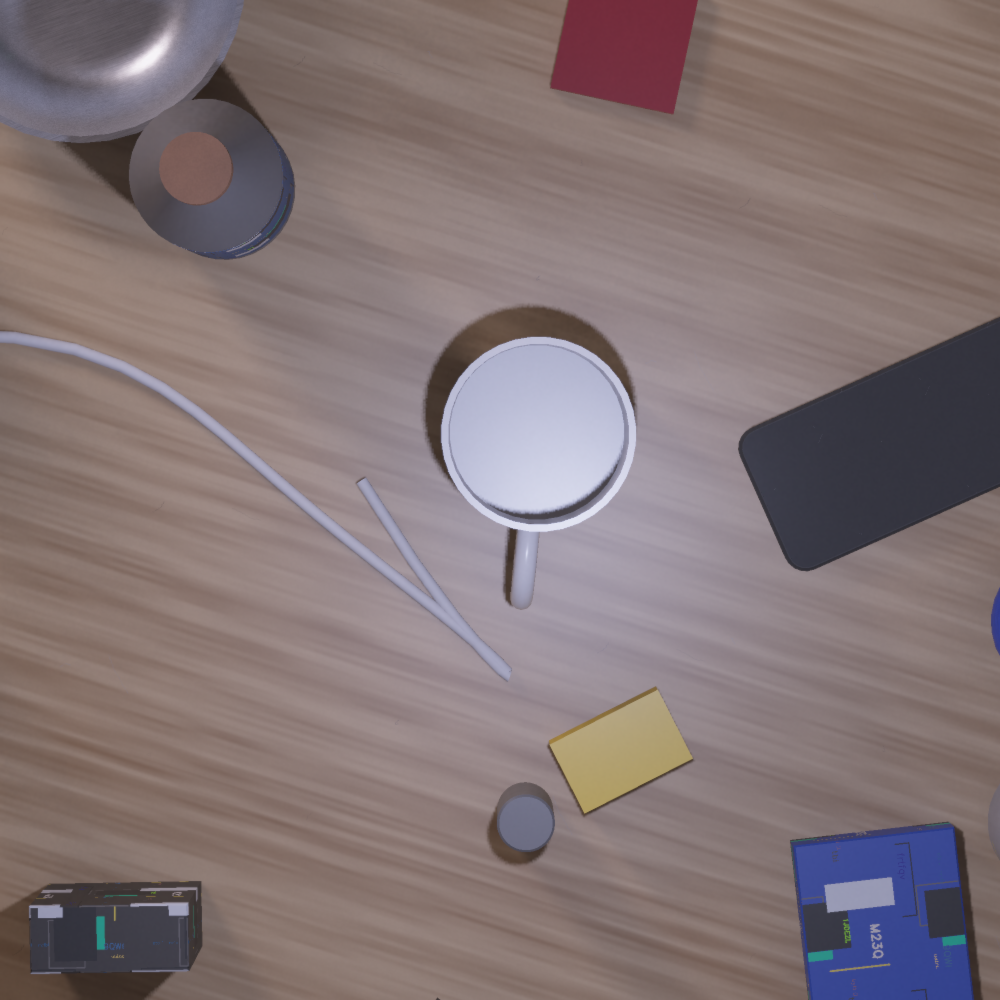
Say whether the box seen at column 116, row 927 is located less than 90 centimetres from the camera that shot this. no
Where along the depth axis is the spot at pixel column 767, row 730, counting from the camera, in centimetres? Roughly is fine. 202 centimetres
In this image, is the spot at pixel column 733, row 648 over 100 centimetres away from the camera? yes
